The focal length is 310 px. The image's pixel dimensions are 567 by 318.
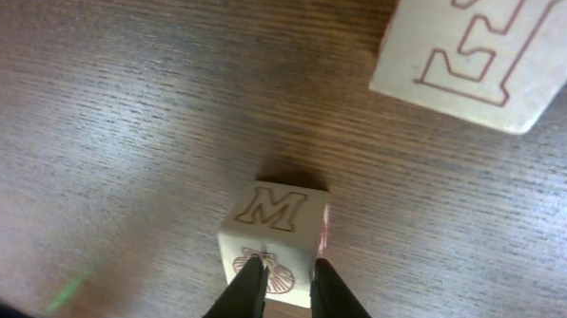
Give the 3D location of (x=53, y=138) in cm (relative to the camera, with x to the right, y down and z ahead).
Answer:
(-10.7, -1.0, 14.3)

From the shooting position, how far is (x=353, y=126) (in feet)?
0.318

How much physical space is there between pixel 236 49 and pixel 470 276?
115mm

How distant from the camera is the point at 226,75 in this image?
0.101 m

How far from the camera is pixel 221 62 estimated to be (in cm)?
10.0

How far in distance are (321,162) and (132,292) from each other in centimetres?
16.4

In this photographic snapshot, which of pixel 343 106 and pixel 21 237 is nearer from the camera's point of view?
pixel 343 106

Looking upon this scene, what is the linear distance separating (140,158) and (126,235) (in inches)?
2.30

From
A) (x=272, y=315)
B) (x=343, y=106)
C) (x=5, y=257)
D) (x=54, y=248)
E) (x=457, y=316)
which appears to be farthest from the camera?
(x=5, y=257)

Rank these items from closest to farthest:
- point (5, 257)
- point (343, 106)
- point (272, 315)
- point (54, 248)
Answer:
1. point (343, 106)
2. point (272, 315)
3. point (54, 248)
4. point (5, 257)

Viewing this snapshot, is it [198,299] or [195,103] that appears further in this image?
[198,299]

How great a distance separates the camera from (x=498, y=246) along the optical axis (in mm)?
102

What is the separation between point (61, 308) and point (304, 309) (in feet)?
0.698

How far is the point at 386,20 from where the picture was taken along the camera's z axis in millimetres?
80

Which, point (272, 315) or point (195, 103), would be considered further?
point (272, 315)

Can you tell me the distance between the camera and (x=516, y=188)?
91mm

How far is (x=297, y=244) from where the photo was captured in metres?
0.090

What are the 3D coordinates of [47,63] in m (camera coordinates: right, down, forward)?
(-0.094, -0.038, 0.122)

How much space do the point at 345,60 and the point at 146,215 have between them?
120 millimetres

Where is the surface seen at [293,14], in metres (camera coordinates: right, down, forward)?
(0.003, -0.040, 0.086)

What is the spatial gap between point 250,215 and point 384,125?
0.051m

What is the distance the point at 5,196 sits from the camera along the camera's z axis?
0.184 meters

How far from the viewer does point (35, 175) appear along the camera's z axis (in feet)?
0.534
